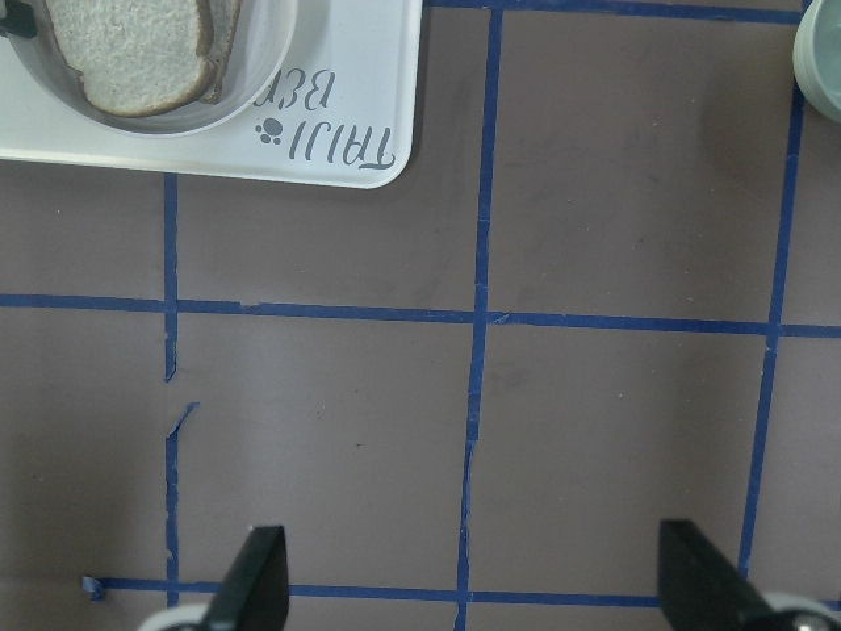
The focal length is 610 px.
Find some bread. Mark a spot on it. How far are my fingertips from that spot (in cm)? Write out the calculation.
Where the fingertips would meet: pixel (468, 535), depth: about 16.0 cm
Bread: pixel (138, 51), depth: about 42.6 cm
Forward = object depth - fingertip depth = 42.6 - 16.0 = 26.6 cm
Right of the fingertips: about -21.1 cm
Down from the fingertips: about -24.2 cm
Straight-line distance = sqrt(forward^2 + right^2 + down^2) = sqrt(26.6^2 + (-21.1)^2 + (-24.2)^2) = 41.7 cm
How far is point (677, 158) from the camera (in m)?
0.476
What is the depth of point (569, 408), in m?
0.501
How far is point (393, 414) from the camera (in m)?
0.499
